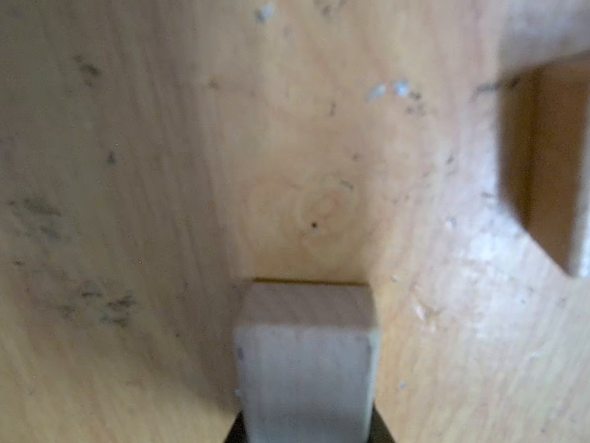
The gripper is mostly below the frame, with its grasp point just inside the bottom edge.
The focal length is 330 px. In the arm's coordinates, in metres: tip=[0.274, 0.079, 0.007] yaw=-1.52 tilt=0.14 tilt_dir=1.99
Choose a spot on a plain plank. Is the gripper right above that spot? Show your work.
Plain plank: pixel (306, 381)
Where the gripper would land: (299, 428)
Gap right in the picture: about 0.003 m
Gap up in the picture: about 0.035 m
Picture right, in the arm's axes = (cos(yaw), sin(yaw)) = (cos(-1.52), sin(-1.52)) = (0.051, -0.999)
Picture up, in the arm's axes = (-sin(yaw), cos(yaw)) = (0.999, 0.051)
Move = gap right * picture right + gap up * picture up = 0.003 * (0.051, -0.999) + 0.035 * (0.999, 0.051) = (0.035, -0.001) m
Target = tip + move = (0.274, 0.079) + (0.035, -0.001) = (0.309, 0.078) m
Length of the move = sqrt(0.035^2 + (-0.001)^2) = 0.035 m
Lined up (within 0.02 m)? 0.035 >= 0.02, so no
